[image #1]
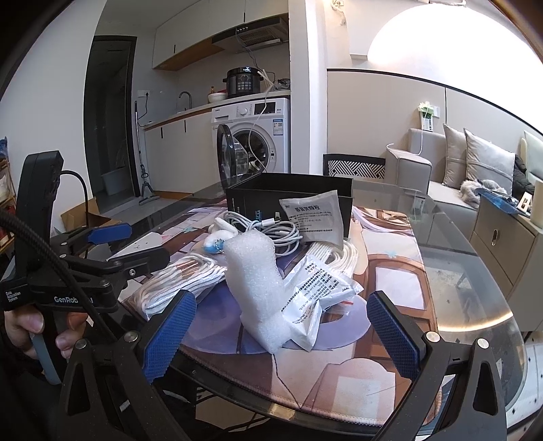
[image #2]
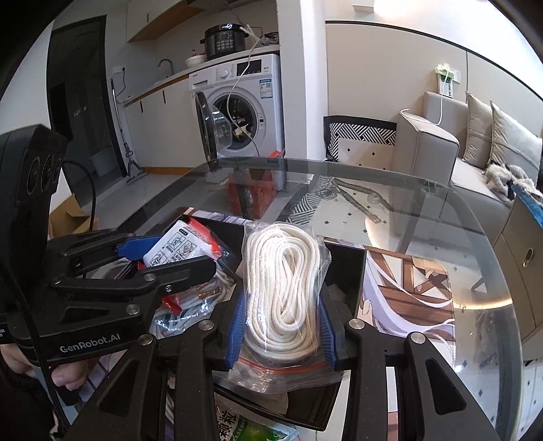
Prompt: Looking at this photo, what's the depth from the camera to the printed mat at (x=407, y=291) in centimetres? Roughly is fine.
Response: About 19 cm from the camera.

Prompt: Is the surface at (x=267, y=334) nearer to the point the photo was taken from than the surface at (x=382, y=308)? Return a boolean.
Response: true

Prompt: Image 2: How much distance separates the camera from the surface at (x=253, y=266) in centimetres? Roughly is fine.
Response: Looks like 12 cm.

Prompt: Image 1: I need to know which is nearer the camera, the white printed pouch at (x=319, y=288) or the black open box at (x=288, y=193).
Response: The nearer one is the white printed pouch.

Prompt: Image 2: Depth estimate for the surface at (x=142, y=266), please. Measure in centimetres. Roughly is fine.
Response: The surface at (x=142, y=266) sits about 14 cm away.

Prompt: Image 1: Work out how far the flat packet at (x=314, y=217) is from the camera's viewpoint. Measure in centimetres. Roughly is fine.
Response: 24 cm from the camera.

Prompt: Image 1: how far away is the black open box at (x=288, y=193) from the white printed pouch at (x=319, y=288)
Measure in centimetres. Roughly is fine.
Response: About 12 cm apart.

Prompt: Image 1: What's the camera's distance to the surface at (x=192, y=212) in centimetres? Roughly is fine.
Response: Looks like 42 cm.

